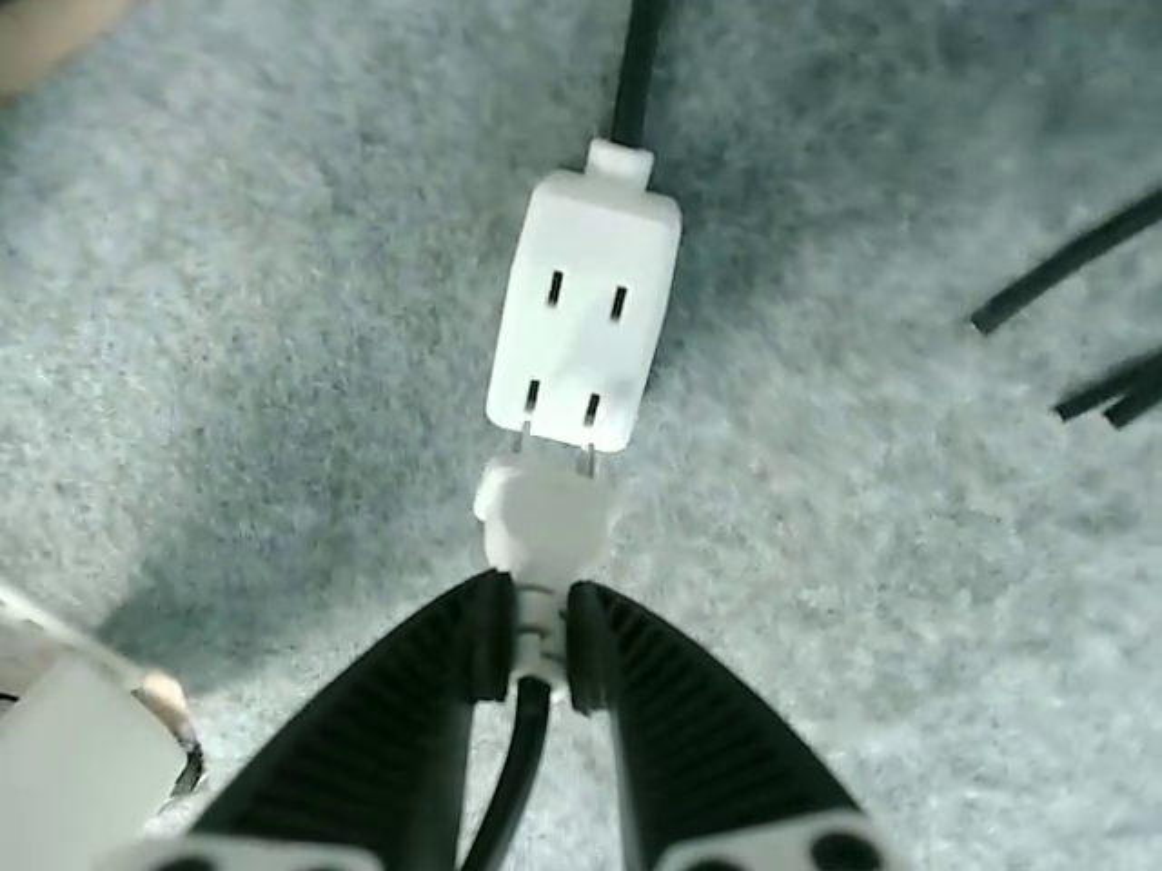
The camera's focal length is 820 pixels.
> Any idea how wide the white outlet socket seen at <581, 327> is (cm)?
2.9cm.
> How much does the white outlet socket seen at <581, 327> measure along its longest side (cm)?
5.5cm.
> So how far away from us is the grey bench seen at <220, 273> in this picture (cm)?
17.0cm.
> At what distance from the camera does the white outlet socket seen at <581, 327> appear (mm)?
149mm.
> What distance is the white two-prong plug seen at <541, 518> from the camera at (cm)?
13.1cm.
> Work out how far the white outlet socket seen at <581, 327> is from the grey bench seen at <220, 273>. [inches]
3.1in.
